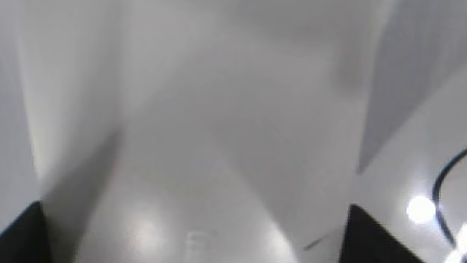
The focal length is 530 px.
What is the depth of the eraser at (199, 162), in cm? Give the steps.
Physical size ≈ 6.1 cm
Opposite edges: (35, 162), (356, 162)
Size in the image = 356 - 35 = 321 px
Depth = focal length × physical size / size in the image = 530 × 6.1 / 321 = 10.1 cm
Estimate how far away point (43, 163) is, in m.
0.102
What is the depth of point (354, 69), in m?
0.092
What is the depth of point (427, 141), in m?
0.125
